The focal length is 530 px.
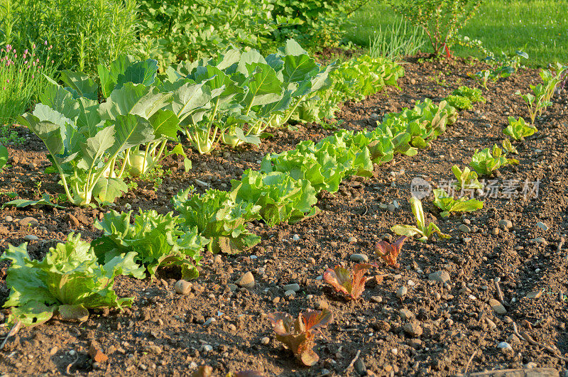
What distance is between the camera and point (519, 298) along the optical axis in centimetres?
266

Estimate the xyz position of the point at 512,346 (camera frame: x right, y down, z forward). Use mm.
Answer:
(975, 676, 2270)

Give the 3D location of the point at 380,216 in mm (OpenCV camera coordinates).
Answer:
(622, 179, 3434)

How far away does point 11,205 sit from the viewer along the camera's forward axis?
10.2ft

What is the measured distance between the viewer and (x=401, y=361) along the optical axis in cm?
217

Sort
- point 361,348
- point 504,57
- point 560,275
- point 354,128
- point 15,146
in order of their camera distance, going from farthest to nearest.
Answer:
point 504,57, point 354,128, point 15,146, point 560,275, point 361,348

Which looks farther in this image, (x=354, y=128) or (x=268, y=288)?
(x=354, y=128)

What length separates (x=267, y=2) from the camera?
240 inches

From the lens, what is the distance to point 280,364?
2119 mm

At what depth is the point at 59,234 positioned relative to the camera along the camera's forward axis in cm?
283

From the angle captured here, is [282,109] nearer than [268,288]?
No

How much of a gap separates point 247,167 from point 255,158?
0.19m

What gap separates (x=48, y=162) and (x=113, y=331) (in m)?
1.98

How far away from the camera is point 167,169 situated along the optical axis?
3875 millimetres

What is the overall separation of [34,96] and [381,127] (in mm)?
3075

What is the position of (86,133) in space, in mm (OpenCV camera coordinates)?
(-1166, -322, 3133)

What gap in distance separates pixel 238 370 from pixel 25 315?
0.88 m

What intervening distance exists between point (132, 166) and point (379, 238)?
1729mm

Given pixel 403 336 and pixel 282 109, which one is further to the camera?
pixel 282 109

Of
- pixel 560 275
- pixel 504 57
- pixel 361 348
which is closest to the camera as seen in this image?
pixel 361 348

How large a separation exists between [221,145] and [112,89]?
109cm

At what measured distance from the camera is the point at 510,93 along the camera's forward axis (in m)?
6.32

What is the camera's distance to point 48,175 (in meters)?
3.56
